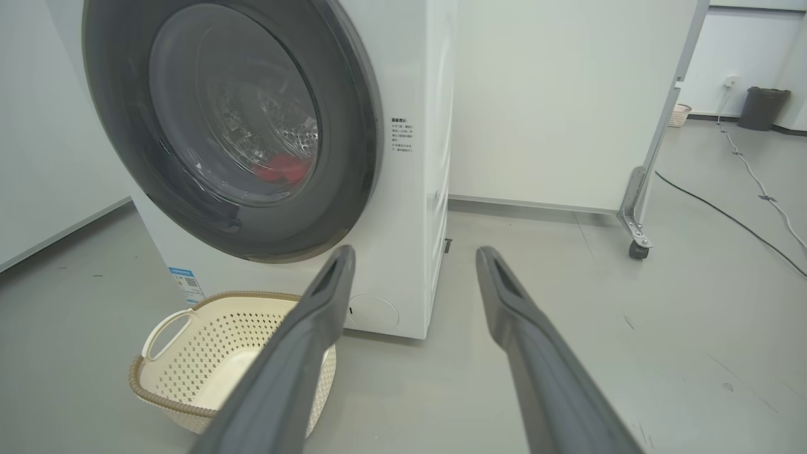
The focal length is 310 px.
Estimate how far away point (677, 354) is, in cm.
62.0
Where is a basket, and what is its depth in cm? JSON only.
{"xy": [183, 380], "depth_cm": 52.5}
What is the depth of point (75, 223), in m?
0.989
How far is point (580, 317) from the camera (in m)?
0.716
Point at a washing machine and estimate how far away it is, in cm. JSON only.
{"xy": [273, 99], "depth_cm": 49.7}
